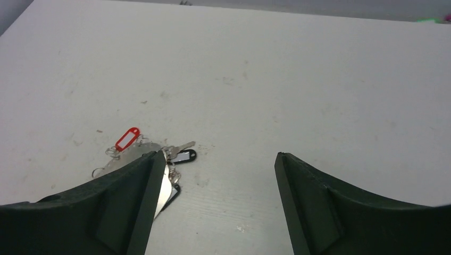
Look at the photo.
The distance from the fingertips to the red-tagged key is 29.1 centimeters.
